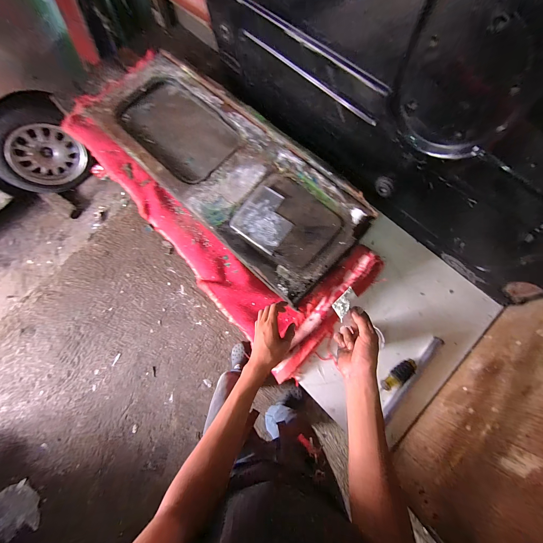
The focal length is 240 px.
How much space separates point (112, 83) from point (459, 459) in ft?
5.224

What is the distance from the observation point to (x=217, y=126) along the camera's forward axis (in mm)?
799

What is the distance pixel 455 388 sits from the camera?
1.938 ft

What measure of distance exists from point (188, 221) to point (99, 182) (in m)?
1.439

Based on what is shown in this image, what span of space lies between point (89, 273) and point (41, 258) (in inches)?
17.75

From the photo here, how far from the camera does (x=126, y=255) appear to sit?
58.83 inches

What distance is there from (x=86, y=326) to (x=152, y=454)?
2.590 ft

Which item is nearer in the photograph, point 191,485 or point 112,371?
point 191,485

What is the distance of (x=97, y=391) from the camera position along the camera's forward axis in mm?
1298

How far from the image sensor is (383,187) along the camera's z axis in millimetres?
660

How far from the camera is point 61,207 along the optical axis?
1687mm

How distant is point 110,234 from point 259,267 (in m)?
1.347

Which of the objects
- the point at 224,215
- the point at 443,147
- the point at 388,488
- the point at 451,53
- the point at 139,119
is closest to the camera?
the point at 388,488

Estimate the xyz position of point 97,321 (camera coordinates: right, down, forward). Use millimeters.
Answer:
(-1010, 291, 1380)

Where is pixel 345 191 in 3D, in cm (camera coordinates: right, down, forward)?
(21.9, -23.7, 70.1)

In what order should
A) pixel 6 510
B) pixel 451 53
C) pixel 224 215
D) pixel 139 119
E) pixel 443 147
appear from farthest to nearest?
pixel 6 510 > pixel 139 119 > pixel 224 215 > pixel 443 147 > pixel 451 53

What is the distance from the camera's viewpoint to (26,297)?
1.438 metres

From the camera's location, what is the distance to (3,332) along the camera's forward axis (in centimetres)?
136.6

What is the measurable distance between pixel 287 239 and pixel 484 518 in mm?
628

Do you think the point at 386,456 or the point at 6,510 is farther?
the point at 6,510

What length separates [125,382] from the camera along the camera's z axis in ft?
4.292

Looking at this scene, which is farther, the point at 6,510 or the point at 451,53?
the point at 6,510

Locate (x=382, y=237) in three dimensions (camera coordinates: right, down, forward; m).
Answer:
(0.342, -0.106, 0.736)
